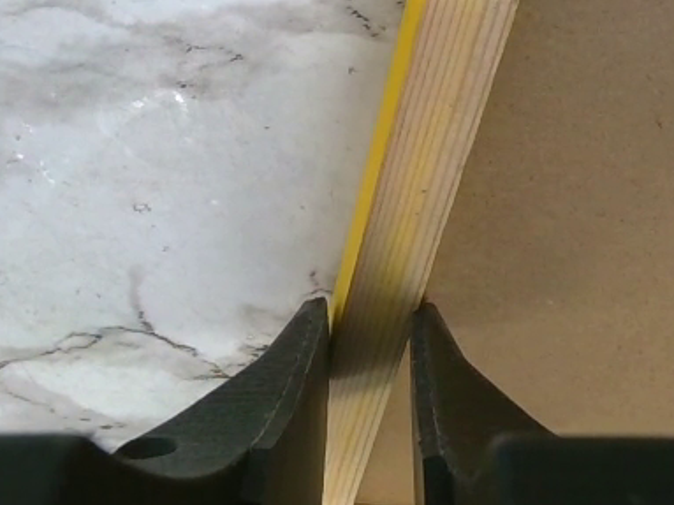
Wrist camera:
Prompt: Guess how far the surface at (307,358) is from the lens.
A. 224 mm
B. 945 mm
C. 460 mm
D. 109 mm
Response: D

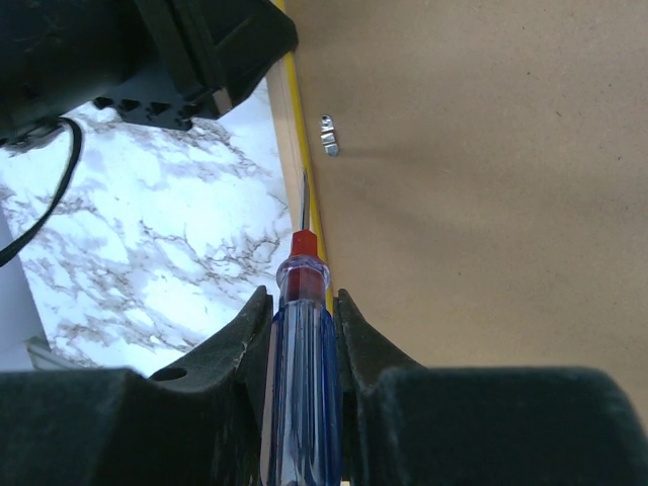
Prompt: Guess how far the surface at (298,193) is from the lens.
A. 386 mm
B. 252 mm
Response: B

